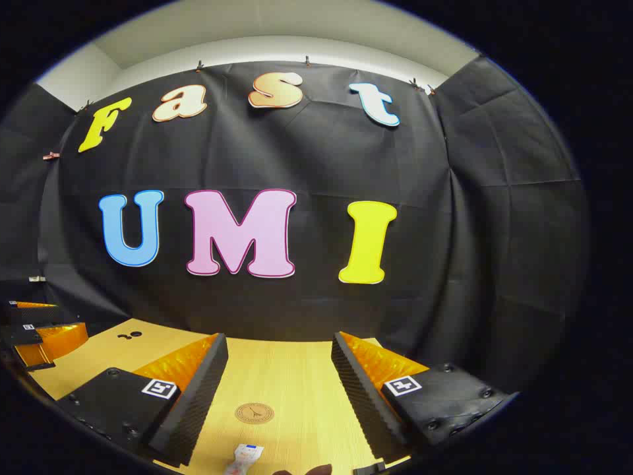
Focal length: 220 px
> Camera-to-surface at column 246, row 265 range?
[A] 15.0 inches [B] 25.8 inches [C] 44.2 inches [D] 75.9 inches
B
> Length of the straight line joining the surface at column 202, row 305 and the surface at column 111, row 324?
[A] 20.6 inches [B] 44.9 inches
A
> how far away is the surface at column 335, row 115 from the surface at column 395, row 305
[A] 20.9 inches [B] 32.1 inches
B
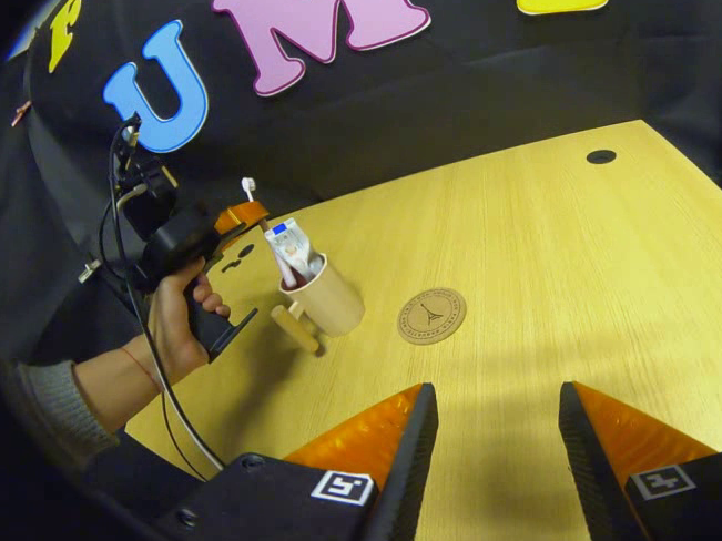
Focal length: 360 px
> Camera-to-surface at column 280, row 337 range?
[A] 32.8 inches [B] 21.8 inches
B
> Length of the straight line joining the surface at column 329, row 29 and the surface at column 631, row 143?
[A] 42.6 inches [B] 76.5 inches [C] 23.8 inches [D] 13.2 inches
C
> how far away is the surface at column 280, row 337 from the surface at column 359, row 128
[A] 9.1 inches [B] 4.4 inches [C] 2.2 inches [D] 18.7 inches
D
